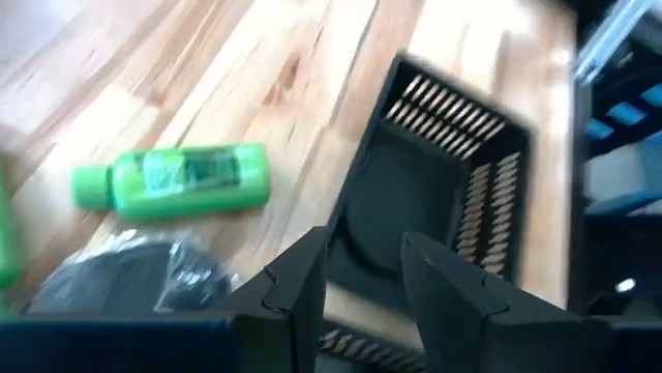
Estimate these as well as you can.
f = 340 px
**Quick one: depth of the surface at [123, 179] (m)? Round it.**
Roughly 0.17 meters.

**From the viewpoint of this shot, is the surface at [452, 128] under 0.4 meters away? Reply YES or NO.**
YES.

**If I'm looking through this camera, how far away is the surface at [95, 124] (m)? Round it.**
Roughly 0.20 meters.

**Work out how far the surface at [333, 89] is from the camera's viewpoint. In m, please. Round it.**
Roughly 0.26 meters.

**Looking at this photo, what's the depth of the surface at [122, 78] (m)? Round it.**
Roughly 0.21 meters.

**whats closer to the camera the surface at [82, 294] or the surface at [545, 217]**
The surface at [82, 294].

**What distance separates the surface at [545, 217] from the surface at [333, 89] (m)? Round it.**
Roughly 0.21 meters.

